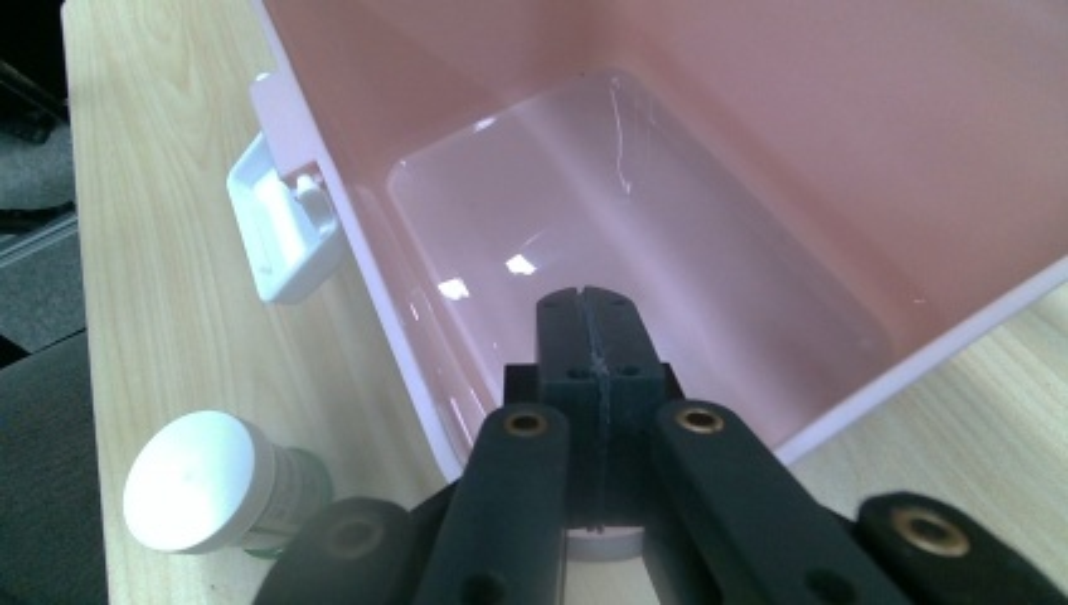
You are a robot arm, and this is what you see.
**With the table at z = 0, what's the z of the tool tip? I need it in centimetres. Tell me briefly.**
The tips are 10.3 centimeters up.

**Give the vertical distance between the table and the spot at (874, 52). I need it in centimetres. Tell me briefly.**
It's 7.9 centimeters up.

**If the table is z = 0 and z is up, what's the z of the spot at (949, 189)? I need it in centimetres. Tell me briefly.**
It's 5.6 centimeters up.

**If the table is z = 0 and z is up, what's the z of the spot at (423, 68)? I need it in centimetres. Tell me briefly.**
Its height is 4.6 centimeters.

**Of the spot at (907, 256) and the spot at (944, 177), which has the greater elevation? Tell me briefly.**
The spot at (944, 177) is higher.

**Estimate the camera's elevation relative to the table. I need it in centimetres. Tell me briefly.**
It's 20.6 centimeters up.

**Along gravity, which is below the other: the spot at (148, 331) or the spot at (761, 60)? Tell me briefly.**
It's the spot at (148, 331).

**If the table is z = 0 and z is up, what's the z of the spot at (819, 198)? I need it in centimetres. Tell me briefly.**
Its height is 1.9 centimeters.

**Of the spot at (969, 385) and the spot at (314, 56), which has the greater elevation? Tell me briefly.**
It's the spot at (314, 56).

